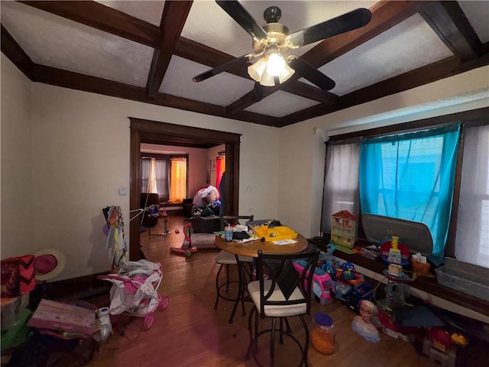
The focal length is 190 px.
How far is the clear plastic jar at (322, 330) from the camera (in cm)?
166.4
